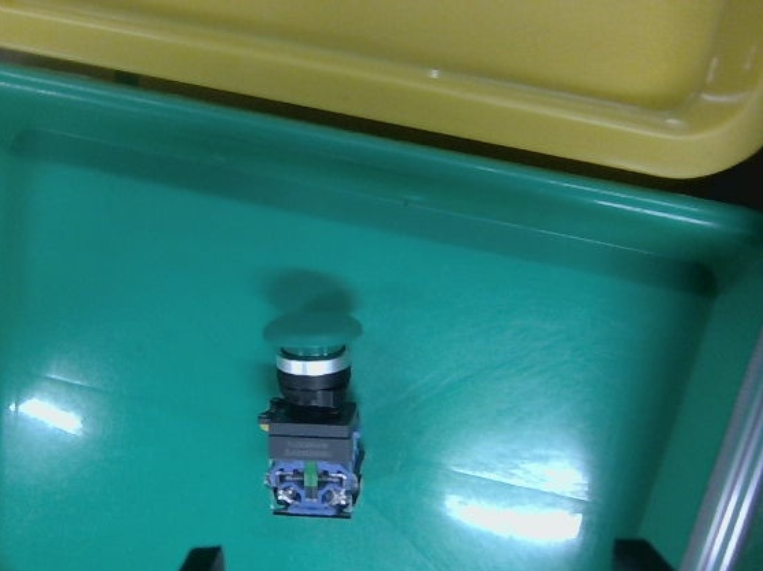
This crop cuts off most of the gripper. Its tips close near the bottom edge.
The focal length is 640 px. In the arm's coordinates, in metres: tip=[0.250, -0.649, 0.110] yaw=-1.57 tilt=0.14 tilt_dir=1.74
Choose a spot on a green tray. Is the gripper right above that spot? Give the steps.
Green tray: pixel (560, 325)
Spot straight below the gripper: (433, 429)
Offset right in the image ≈ 0.051 m
Offset up in the image ≈ 0.044 m
Image right, in the arm's axes = (cos(yaw), sin(yaw)) = (cos(-1.57), sin(-1.57)) = (0.001, -1.000)
Image up, in the arm's axes = (-sin(yaw), cos(yaw)) = (1.000, 0.001)
Move = offset right · image right + offset up · image up = 0.051 · (0.001, -1.000) + 0.044 · (1.000, 0.001) = (0.044, -0.051) m
Target = tip + move = (0.250, -0.649) + (0.044, -0.051) = (0.294, -0.700) m
Distance to move = √(0.044² + (-0.051)²) = 0.067 m
Lined up (within 0.02 m)? 0.067 ≥ 0.02, so no
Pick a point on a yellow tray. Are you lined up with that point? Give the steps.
Yellow tray: pixel (673, 89)
Spot straight below the gripper: (433, 429)
Offset right in the image ≈ 0.089 m
Offset up in the image ≈ 0.132 m
Image right, in the arm's axes = (cos(yaw), sin(yaw)) = (cos(-1.57), sin(-1.57)) = (0.001, -1.000)
Image up, in the arm's axes = (-sin(yaw), cos(yaw)) = (1.000, 0.001)
Move = offset right · image right + offset up · image up = 0.089 · (0.001, -1.000) + 0.132 · (1.000, 0.001) = (0.132, -0.089) m
Target = tip + move = (0.250, -0.649) + (0.132, -0.089) = (0.382, -0.738) m
Distance to move = √(0.132² + (-0.089)²) = 0.159 m
Lined up (within 0.02 m)? 0.159 ≥ 0.02, so no
